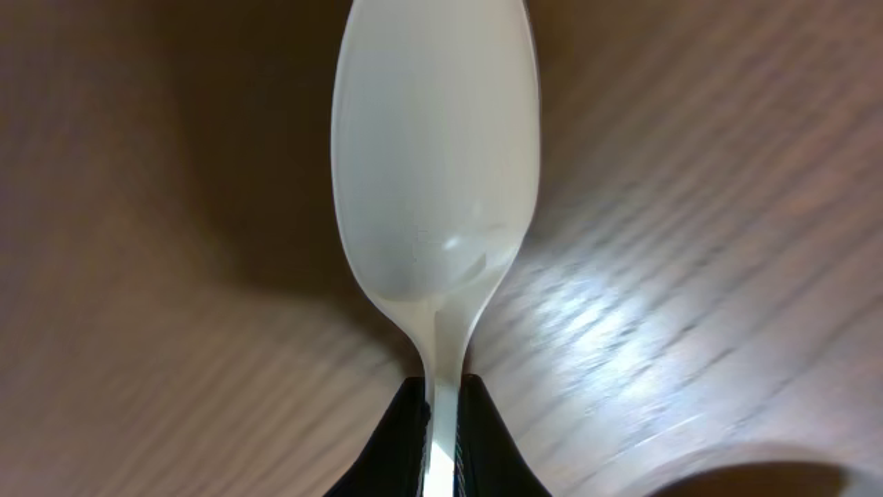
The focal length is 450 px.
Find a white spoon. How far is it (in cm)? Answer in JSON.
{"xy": [436, 89], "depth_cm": 6.8}
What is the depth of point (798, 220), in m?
0.079
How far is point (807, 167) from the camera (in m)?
0.075
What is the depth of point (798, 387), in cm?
9.4
